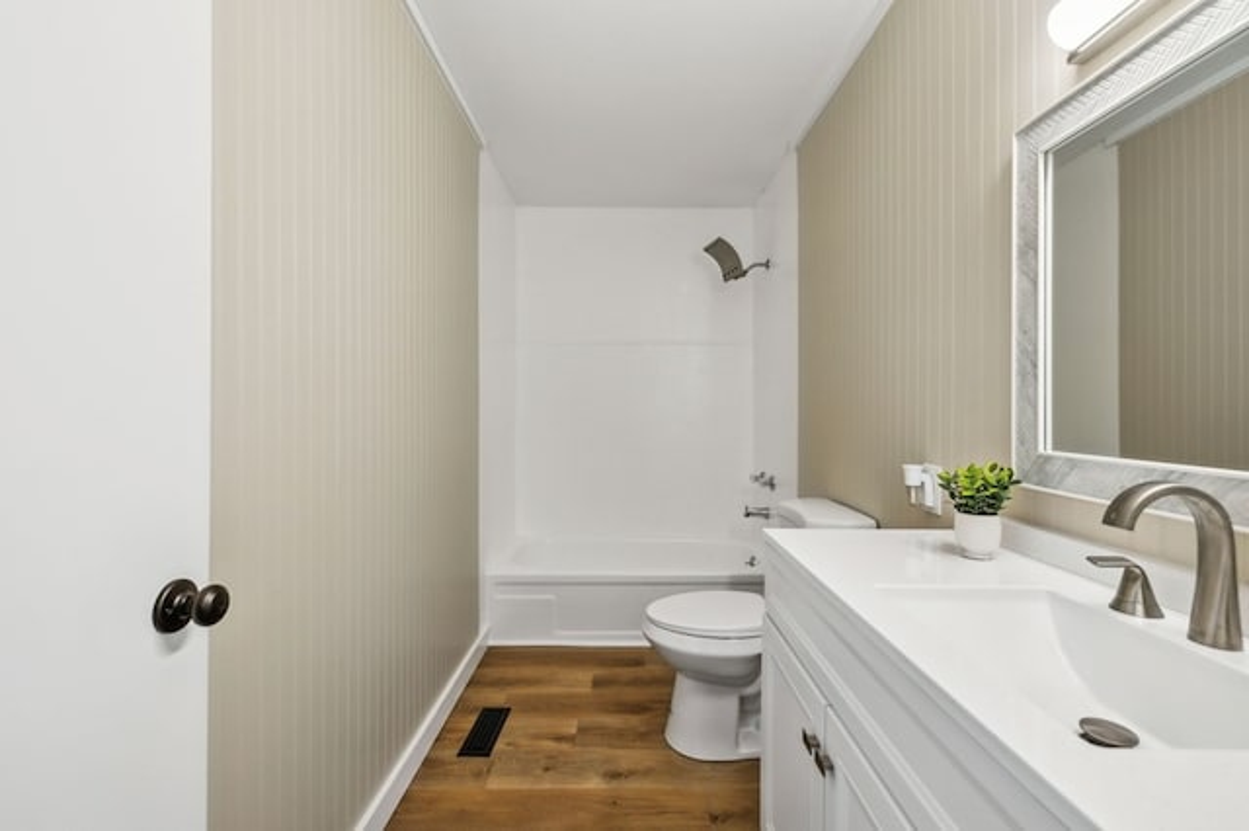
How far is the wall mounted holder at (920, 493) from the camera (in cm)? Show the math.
Edges: (932, 464), (932, 514)
Physical size ≈ 13.1 cm
Size in the image = 514 − 464 = 50 px
Focal length ≈ 540 px
Distance from the camera = focal length × physical size / size in the image = 540 × 13.1 / 50 = 141.5 cm
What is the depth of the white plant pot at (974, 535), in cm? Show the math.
Edges: (953, 534), (1001, 534)
Physical size ≈ 9.4 cm
Size in the image = 1001 − 953 = 48 px
Distance from the camera = focal length × physical size / size in the image = 540 × 9.4 / 48 = 105.8 cm
